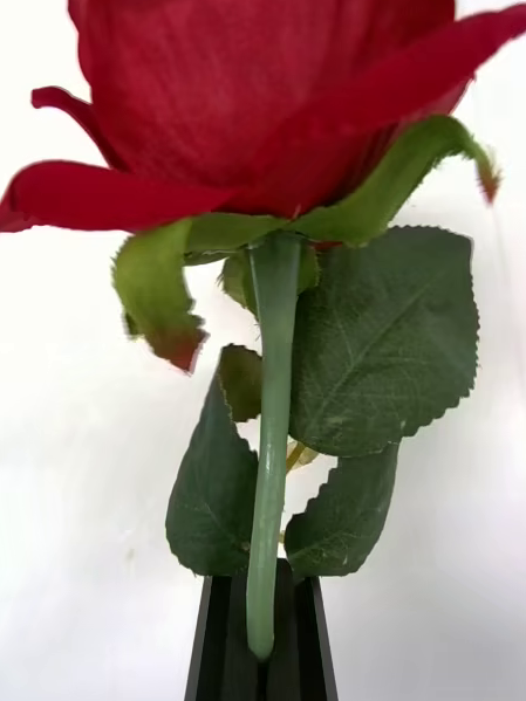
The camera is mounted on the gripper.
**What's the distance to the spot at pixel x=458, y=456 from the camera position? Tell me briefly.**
0.181m or so.

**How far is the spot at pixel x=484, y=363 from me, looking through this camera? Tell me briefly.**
Roughly 0.180m.

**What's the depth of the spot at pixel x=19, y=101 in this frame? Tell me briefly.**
0.182m.

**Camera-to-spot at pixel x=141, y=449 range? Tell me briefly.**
Somewhere near 0.184m.

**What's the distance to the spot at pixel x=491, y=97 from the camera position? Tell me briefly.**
Roughly 0.177m.

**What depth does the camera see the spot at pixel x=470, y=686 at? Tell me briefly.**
Approximately 0.183m.

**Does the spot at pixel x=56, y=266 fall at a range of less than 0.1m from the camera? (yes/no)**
no

